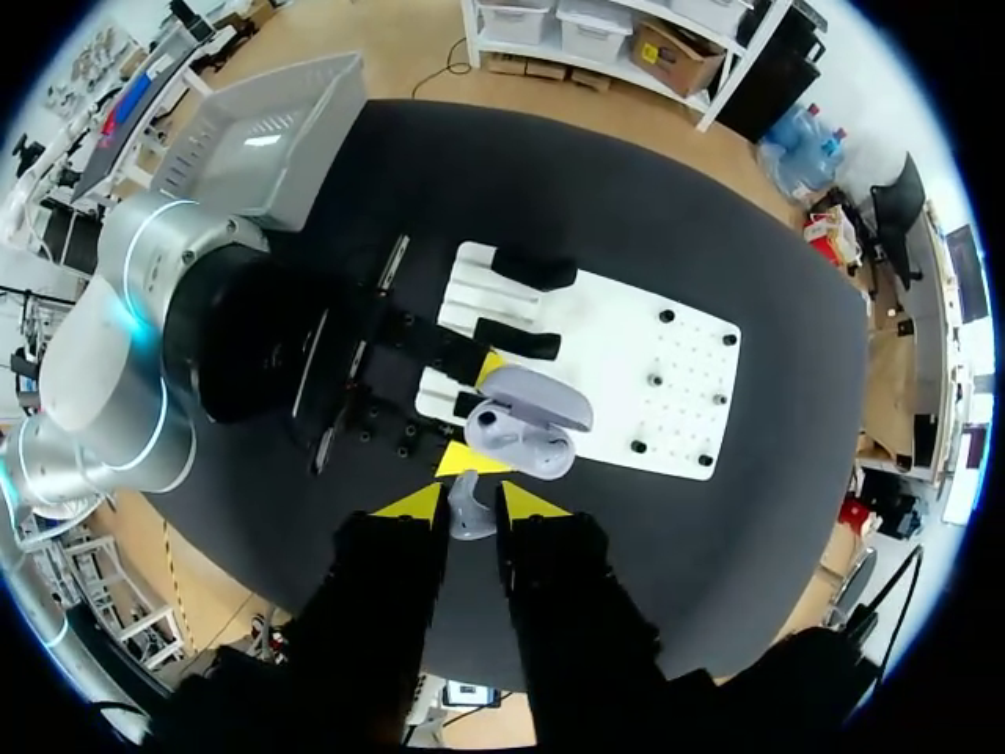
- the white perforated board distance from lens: 27 cm.
